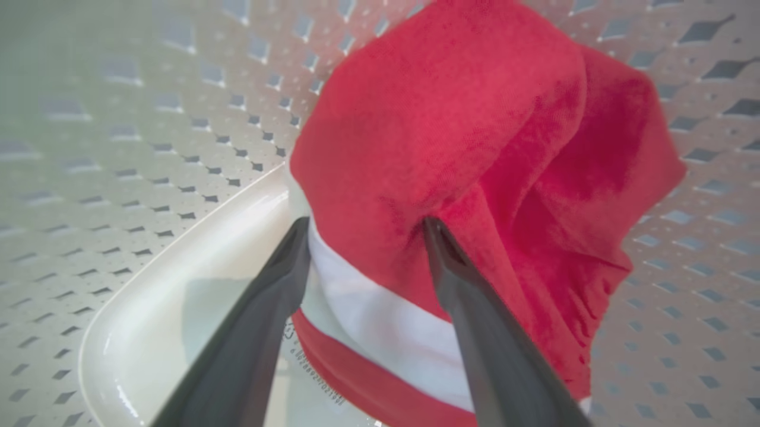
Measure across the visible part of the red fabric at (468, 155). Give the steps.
Real size: about 12.0 cm
Edges: (330, 77), (620, 242)
Apparent size = sqrt((620 - 330)^2 + (242 - 77)^2) = 334 px
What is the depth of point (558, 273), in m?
0.12
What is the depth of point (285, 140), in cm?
12.3
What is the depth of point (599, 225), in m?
0.10
